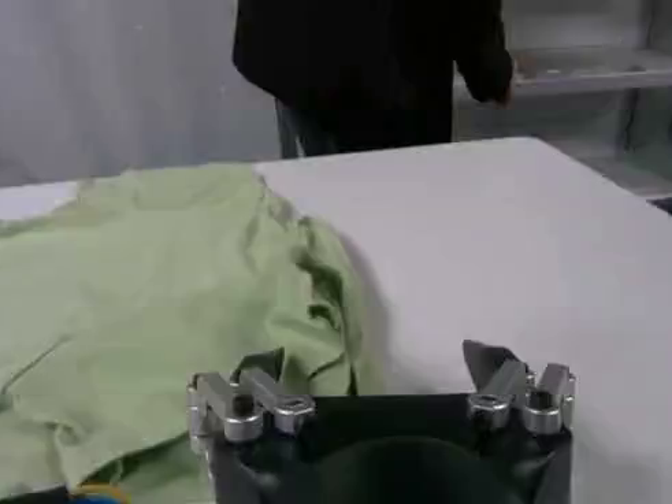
Pixel (520, 299) appears at a camera distance of 1.0 feet.
The straight-line distance between pixel (601, 67) and pixel (225, 151) is 4.3 feet.
In camera coordinates, pixel (34, 355) has a depth of 0.9 feet.
Checking pixel (664, 304) against pixel (7, 78), the one with less depth is pixel (664, 304).
In camera coordinates, pixel (601, 67) has a depth of 4.1 feet.
The Euclidean distance from pixel (664, 304) to pixel (520, 299) measures 0.3 feet.
The camera depth at pixel (648, 160) is 4.9 feet.
